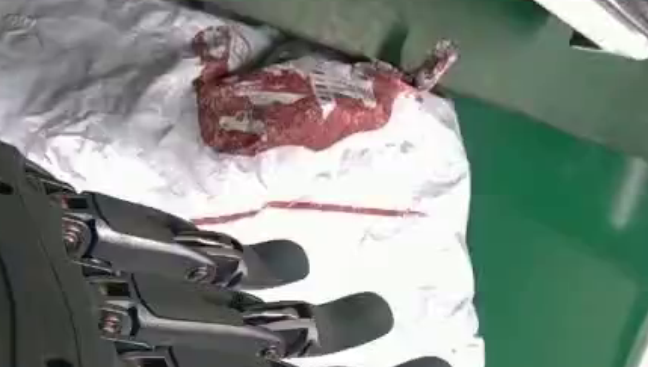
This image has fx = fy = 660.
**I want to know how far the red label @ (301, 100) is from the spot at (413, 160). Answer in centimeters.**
Looks like 7.5 cm.

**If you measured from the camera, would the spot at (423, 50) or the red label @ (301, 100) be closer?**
Going with the red label @ (301, 100).

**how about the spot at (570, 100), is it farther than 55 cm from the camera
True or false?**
false

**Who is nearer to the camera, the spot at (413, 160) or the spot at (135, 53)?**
It looks like the spot at (135, 53) is nearer.

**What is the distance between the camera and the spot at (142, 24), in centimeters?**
Depth: 24.9 cm.

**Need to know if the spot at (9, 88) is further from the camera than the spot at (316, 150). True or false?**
false

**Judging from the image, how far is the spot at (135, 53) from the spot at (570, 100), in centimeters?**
I'd say 27.8 cm.

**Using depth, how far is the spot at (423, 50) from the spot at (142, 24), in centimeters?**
Close to 15.0 cm.

